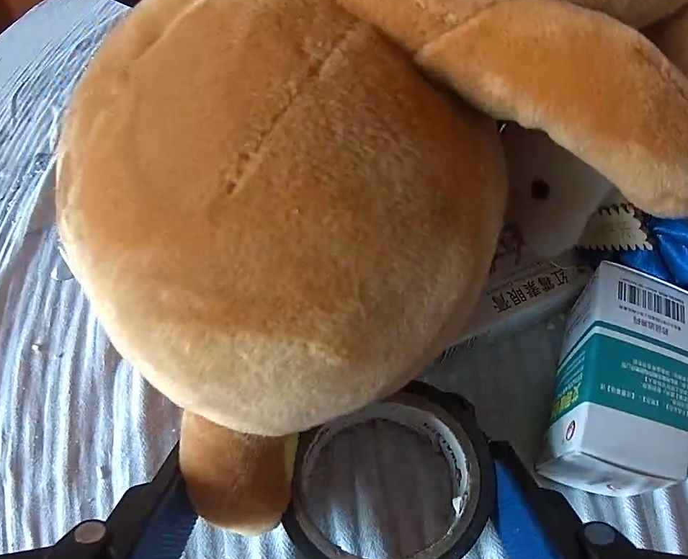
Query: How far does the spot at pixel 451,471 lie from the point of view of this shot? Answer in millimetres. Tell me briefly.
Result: From where the picture was taken, the spot at pixel 451,471 is about 108 millimetres away.
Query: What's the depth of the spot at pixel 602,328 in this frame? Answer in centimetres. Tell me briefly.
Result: The distance from the camera to the spot at pixel 602,328 is 10.1 centimetres.
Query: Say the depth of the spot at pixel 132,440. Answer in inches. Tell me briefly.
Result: Measured from the camera, the spot at pixel 132,440 is 4.6 inches away.
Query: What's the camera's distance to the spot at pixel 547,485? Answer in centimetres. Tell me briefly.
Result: The spot at pixel 547,485 appears at a camera distance of 10.6 centimetres.
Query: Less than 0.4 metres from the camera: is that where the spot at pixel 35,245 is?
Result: yes
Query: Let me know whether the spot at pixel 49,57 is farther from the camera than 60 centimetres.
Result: no
